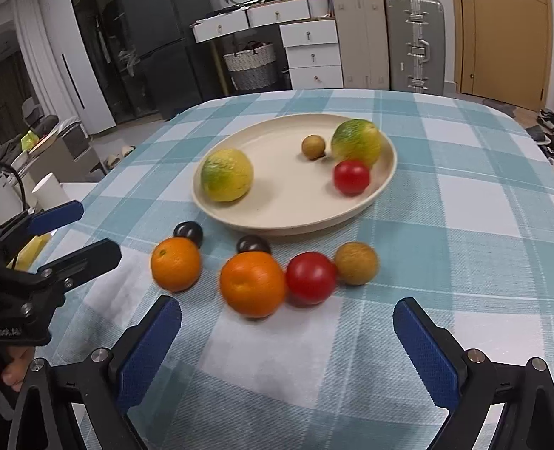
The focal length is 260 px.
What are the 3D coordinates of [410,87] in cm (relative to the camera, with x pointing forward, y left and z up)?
(145.6, -91.5, 96.1)

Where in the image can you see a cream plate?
(384, 173)

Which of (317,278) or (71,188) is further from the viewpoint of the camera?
(71,188)

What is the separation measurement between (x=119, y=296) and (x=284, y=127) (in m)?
0.300

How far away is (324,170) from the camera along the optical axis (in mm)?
280

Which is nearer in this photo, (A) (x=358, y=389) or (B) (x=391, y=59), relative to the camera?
(A) (x=358, y=389)

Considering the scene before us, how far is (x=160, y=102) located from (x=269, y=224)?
8.399 ft

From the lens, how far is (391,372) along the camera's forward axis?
0.432ft

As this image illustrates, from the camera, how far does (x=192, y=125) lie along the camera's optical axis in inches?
19.73

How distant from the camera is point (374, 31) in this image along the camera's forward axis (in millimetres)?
1289

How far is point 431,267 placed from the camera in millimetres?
176

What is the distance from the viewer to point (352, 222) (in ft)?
0.743

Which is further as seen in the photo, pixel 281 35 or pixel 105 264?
pixel 281 35

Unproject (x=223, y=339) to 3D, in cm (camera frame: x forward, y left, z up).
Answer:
(17.1, 3.9, -8.2)

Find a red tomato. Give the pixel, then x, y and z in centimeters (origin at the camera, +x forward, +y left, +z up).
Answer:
(311,277), at (16.1, -2.2, -3.3)

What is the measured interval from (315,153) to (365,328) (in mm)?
201

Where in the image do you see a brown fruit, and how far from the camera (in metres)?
(355,262), 0.164 metres

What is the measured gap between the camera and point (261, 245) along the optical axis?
0.202 meters

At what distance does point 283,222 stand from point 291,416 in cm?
16.2

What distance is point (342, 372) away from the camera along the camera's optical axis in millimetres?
140
